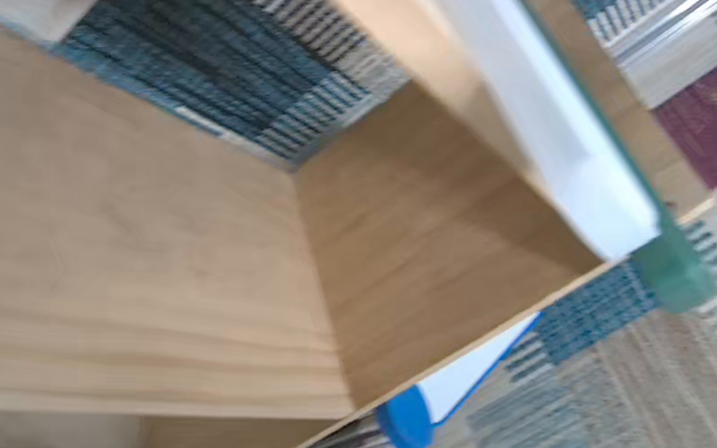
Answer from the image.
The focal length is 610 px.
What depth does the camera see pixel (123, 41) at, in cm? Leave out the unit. 57.9
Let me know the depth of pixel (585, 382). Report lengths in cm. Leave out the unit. 77.6
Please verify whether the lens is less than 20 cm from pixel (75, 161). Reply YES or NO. NO
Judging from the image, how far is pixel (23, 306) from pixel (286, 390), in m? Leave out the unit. 0.162
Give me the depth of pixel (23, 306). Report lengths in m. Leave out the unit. 0.271
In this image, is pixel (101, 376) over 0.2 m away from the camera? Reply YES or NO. YES
